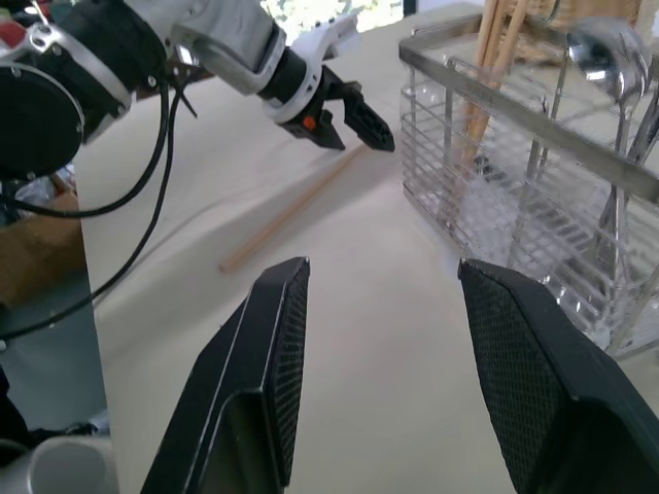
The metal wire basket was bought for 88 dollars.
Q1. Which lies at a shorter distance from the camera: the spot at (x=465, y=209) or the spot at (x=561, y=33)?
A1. the spot at (x=561, y=33)

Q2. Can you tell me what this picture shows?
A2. A robot arm with a black gripper reaches toward a thin wooden stick on a pale tabletop, next to a metal wire basket holding utensils.

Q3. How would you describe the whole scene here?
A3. Two black gripper fingers frame the foreground above a pale tabletop where a thin wooden stick lies. Another robot arm, grey and black with loose cables, reaches in from the upper left with its gripper near the end of the stick. On the right stands a metal wire basket holding wooden sticks and shiny metal utensils.

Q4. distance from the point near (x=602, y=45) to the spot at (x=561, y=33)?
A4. ~1.2 in

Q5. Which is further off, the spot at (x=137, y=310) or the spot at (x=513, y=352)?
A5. the spot at (x=137, y=310)

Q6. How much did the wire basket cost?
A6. The wire basket cost 88 dollars.

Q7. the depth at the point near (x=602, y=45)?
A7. ~7.7 in

